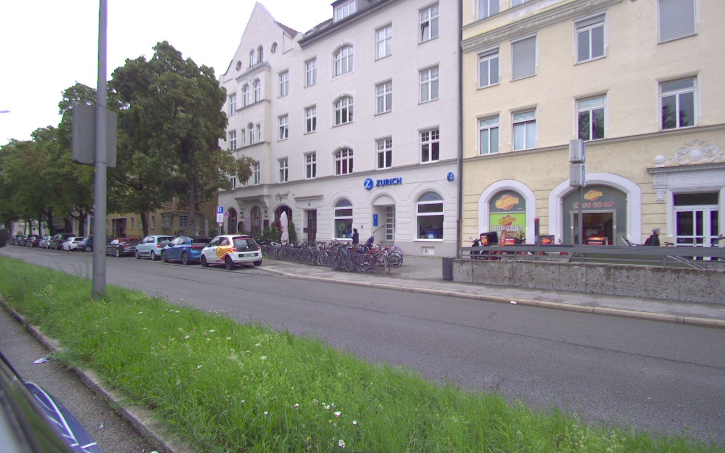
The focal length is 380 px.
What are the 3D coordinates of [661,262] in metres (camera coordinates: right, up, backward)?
(6.96, -0.82, -8.61)

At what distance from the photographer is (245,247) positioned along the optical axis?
1733cm

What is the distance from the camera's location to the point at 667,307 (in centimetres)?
753

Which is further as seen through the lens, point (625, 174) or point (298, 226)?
point (298, 226)

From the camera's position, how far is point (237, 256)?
56.1 feet

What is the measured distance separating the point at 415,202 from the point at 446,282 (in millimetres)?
11228

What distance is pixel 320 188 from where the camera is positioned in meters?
27.7

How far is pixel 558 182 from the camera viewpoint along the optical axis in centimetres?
1726

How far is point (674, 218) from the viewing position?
14766 mm

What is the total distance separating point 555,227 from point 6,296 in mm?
19062

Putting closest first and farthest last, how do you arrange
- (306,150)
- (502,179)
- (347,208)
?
(502,179) < (347,208) < (306,150)

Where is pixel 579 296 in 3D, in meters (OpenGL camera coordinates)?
(5.27, -1.64, -8.94)

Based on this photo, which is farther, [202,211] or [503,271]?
[202,211]

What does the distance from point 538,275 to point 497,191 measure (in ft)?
32.4

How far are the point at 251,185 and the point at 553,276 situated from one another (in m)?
27.4

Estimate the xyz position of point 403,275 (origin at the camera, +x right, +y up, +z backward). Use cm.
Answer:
(179, -184, -1432)

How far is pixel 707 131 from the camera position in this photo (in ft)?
45.9

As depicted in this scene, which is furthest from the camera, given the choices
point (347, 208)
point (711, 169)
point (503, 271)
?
point (347, 208)

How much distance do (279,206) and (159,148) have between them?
31.9 ft

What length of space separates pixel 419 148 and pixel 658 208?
1174 cm

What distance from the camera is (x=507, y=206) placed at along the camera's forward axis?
18933 mm

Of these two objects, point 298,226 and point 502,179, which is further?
point 298,226

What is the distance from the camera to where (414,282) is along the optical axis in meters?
11.9
